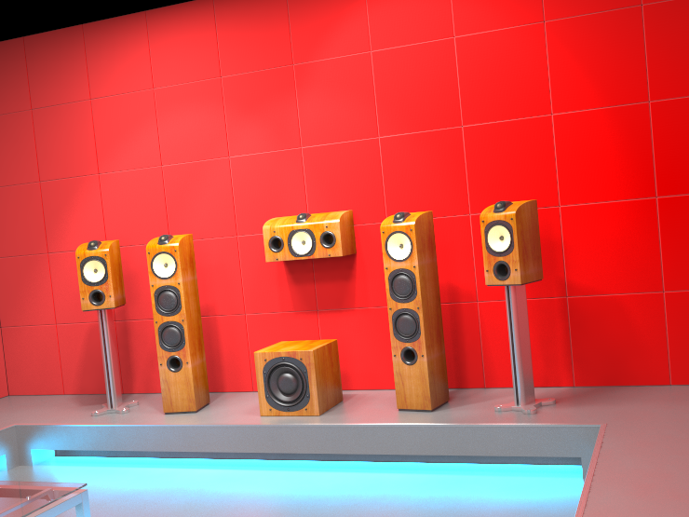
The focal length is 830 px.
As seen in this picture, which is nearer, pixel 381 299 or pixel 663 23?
pixel 663 23

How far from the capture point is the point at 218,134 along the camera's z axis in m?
5.23

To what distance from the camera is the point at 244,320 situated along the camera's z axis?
17.3ft

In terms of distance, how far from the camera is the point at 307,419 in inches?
173

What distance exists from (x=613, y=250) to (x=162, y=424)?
265 centimetres

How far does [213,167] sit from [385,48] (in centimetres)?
133

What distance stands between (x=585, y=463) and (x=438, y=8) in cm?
257

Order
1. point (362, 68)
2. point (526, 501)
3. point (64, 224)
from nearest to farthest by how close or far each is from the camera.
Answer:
point (526, 501), point (362, 68), point (64, 224)

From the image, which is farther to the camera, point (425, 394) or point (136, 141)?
point (136, 141)

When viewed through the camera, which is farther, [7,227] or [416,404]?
[7,227]

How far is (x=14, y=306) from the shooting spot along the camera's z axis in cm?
594

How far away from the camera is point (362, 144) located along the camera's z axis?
192 inches

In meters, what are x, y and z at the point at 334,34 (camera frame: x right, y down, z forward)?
(-0.06, -1.33, 4.89)

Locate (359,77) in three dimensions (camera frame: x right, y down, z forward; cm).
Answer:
(9, -106, 485)

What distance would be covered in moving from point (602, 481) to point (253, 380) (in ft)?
8.99

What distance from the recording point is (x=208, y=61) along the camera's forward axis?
205 inches

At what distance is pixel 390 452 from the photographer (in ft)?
13.5

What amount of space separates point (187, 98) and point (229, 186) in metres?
0.63

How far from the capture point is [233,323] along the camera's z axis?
5295mm

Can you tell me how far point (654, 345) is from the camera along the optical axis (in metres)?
4.37

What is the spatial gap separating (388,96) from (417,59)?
27 cm

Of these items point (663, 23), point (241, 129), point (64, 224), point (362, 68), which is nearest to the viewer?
point (663, 23)

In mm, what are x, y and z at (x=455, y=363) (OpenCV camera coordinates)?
(645, 610, 4777)
